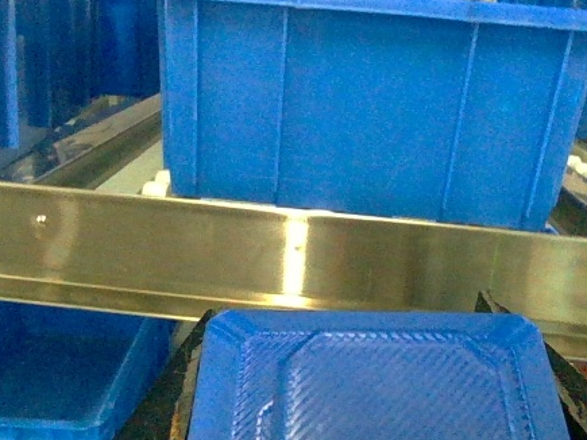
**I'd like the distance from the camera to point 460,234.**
About 378 mm.

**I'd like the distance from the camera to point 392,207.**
About 432 mm.

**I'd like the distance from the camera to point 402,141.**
About 410 mm.

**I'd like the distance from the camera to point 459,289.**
About 392 mm.

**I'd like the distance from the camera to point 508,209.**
About 427 mm.

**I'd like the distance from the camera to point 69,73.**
About 633 mm.

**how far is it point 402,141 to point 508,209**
About 102 mm.

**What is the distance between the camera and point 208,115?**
About 415 mm.

